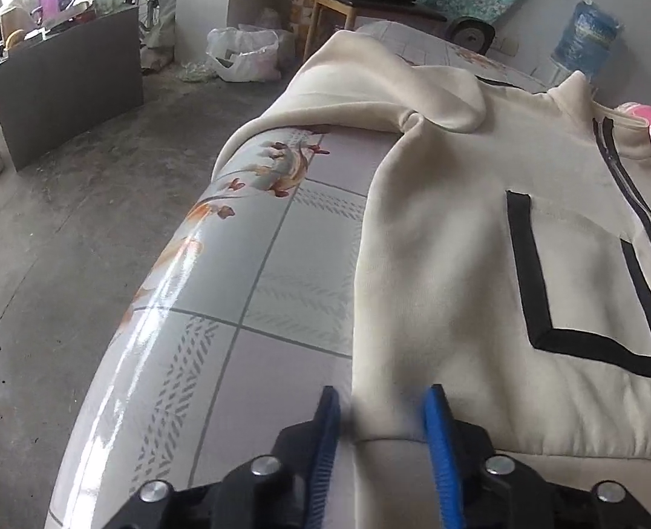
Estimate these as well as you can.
what is distance of the glossy grey floral cover located at column 236, row 296 to the camera
(in centimetres) 14.8 cm
the depth at the cream zip-up jacket located at column 533, row 296 (centimetres)? 16.6 cm
farther from camera: the surface at column 147, row 226 or the surface at column 196, row 453? The surface at column 147, row 226
How far apart are the glossy grey floral cover located at column 236, row 296 and the cream zip-up jacket located at column 533, row 296 in real space, point to point (centimetres)? 14.1 cm
Work out which of the surface at column 218, row 236 and the surface at column 297, row 439 is closer to the camera. The surface at column 297, row 439
